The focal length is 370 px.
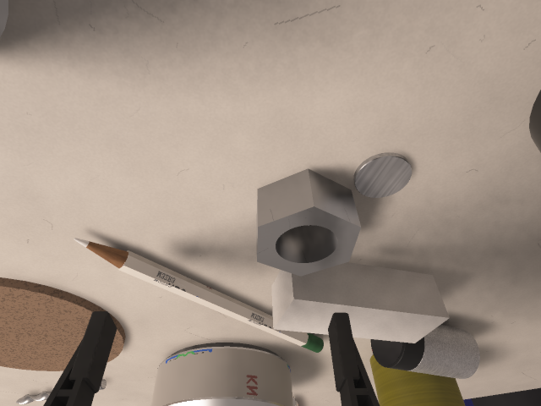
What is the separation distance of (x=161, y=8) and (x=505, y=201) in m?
0.128

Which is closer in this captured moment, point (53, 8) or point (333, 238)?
point (53, 8)

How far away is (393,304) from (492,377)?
192mm

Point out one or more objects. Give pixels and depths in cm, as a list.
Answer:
- cylinder (413,387): 20.1 cm
- coin (382,175): 11.8 cm
- can (223,377): 19.5 cm
- battery (432,353): 17.9 cm
- block (363,298): 14.6 cm
- pencil (198,293): 15.9 cm

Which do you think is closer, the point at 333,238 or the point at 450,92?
the point at 450,92

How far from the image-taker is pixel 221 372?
0.197 metres

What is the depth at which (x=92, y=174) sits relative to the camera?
4.59 inches

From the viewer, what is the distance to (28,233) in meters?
0.137

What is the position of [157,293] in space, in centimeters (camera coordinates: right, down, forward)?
(-5.3, 4.2, 17.1)

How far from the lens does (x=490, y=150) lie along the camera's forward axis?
0.115m

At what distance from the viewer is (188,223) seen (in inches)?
5.33

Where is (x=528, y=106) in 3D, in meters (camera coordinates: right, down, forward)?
(0.073, -0.027, 0.104)

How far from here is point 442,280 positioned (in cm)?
17.1

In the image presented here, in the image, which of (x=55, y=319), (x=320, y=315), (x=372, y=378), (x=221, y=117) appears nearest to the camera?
(x=221, y=117)

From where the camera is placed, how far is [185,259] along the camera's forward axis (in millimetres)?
152

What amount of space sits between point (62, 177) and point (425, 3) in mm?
114

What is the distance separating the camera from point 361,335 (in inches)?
6.37

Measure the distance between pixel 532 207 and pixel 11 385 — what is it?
32.2 centimetres
